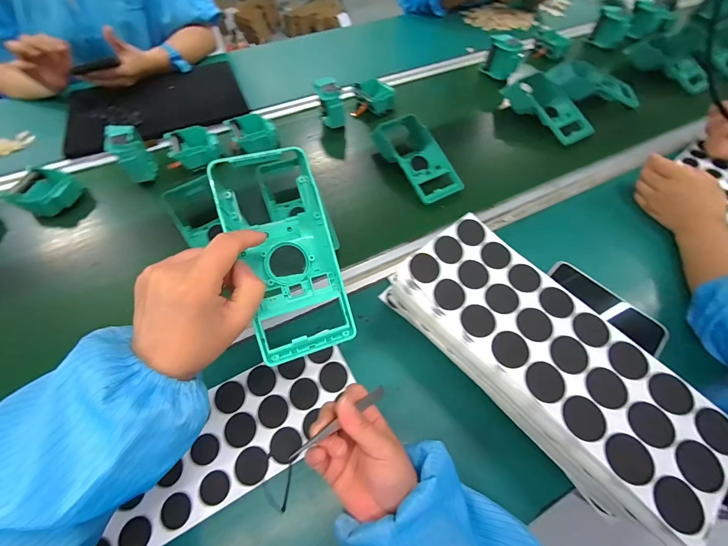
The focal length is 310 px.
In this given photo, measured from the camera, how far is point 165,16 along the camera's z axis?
71.0 cm

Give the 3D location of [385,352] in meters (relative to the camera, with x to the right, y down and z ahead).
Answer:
(0.027, 0.101, 0.388)

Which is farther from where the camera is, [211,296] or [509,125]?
[509,125]

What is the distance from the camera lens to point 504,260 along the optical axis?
0.34m

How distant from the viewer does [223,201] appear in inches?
10.90

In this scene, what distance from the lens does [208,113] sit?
69.9 centimetres

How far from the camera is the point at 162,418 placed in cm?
18.7

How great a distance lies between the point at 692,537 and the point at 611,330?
153 millimetres

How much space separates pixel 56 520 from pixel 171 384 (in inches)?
3.23

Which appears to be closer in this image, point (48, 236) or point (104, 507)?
point (104, 507)

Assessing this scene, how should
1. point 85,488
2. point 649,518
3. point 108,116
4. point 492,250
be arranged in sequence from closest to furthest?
point 85,488, point 649,518, point 492,250, point 108,116

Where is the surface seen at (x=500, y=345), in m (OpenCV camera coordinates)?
(0.127, 0.068, 0.285)

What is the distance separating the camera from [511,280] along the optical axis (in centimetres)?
32.5

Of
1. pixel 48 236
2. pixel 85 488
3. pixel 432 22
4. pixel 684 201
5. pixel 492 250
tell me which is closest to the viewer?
pixel 85 488

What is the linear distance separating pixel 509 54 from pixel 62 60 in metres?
0.94

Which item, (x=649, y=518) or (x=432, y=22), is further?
(x=432, y=22)

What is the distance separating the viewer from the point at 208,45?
2.568 feet

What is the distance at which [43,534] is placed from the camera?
18.3cm

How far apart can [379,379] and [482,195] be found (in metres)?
0.61

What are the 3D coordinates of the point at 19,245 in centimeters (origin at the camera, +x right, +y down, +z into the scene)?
(-54.8, -4.3, 48.9)

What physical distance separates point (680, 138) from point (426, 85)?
0.56 meters

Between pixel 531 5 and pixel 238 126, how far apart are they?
1.00 meters

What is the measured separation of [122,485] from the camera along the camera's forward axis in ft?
0.61
